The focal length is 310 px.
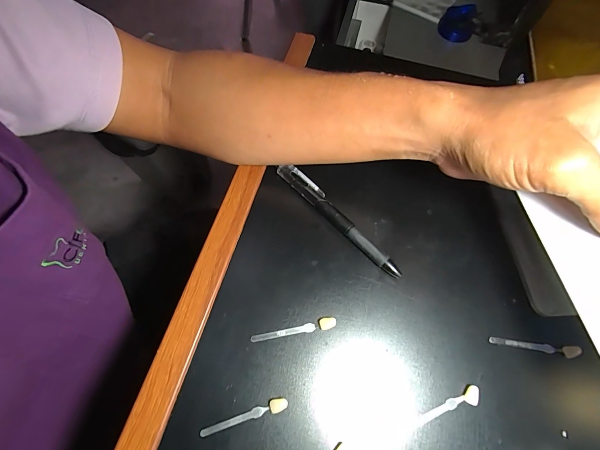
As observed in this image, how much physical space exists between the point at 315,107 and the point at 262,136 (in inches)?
1.88

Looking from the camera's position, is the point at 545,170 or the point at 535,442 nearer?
the point at 545,170

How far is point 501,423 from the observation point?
0.206 m

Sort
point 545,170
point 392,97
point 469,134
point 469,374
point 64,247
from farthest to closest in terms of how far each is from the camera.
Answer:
point 64,247 → point 469,374 → point 392,97 → point 469,134 → point 545,170

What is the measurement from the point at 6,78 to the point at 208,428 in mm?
251

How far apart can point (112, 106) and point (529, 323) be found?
1.159 feet

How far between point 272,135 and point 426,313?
0.582ft

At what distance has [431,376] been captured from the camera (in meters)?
0.216

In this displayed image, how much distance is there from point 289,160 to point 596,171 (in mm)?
181

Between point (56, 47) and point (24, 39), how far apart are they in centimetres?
1.6

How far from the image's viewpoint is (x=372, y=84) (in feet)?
0.660

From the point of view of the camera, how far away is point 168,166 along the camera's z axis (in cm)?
123.0

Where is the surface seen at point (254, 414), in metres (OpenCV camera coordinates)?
(-0.030, 0.124, 0.202)

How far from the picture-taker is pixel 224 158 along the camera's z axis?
26.5 cm

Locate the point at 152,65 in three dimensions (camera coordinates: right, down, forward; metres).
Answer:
(-0.120, -0.129, 0.249)

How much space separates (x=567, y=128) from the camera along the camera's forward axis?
0.144m

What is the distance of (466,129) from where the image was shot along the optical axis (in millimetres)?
174

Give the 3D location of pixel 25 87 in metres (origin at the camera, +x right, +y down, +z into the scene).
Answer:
(-0.175, -0.088, 0.196)

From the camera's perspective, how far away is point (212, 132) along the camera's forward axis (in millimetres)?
253

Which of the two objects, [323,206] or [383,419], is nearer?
[383,419]

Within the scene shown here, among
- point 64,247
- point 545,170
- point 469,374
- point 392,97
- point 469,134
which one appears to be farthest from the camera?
point 64,247

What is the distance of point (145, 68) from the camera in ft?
0.815
